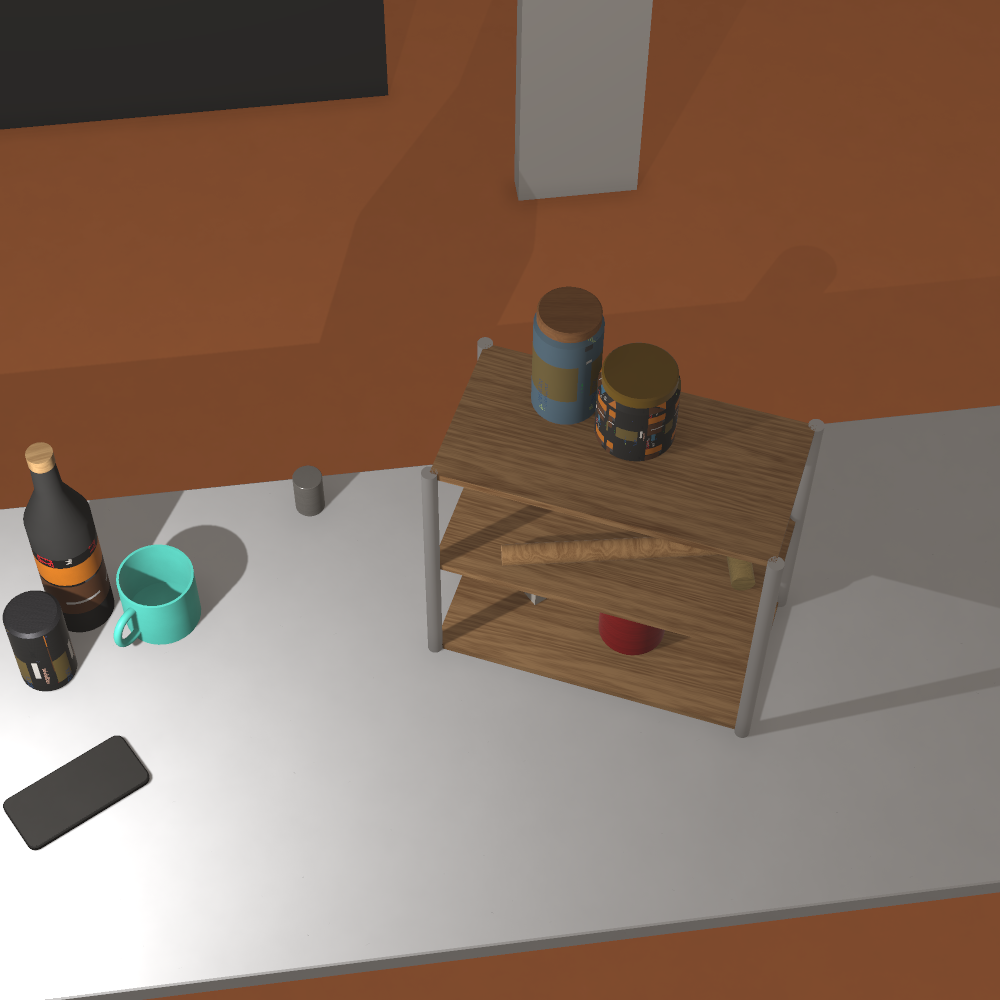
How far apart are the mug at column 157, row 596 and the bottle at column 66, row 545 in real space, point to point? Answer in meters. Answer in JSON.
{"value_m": 0.19}

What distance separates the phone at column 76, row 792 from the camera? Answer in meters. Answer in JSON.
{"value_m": 2.28}

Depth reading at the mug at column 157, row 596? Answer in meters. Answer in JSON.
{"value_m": 2.45}

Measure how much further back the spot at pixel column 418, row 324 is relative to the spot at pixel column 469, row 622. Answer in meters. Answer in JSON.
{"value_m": 1.46}

